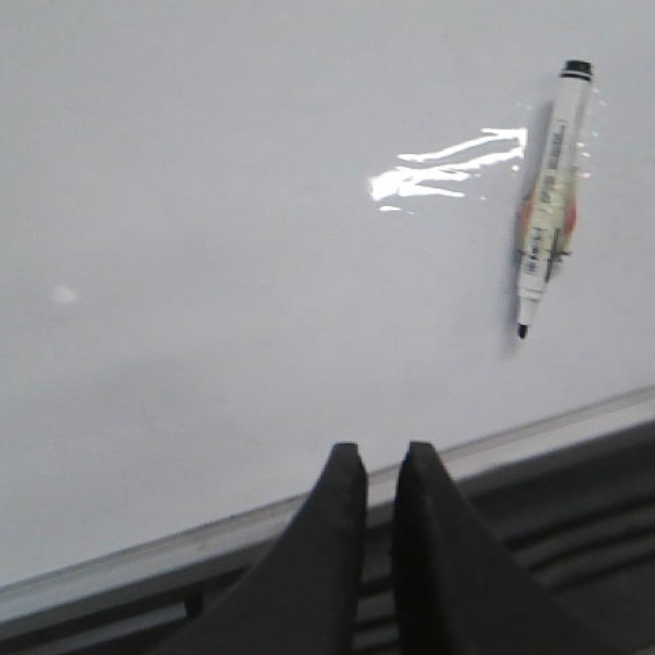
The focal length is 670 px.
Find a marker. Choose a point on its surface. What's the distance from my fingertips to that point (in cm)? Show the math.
Where the fingertips would meet: at (379, 491), depth ≈ 11.6 cm
Marker: at (546, 235), depth ≈ 33.8 cm
Ahead = object depth − fingertip depth = 33.8 − 11.6 = 22.2 cm
Right of the fingertips ≈ 8.3 cm
Down from the fingertips ≈ -6.6 cm
Total distance = √(ahead² + right² + down²) = √(22.2² + 8.3² + (-6.6)²) = 24.6 cm
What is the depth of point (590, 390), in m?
0.371
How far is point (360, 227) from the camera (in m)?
0.349
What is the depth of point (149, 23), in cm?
32.9
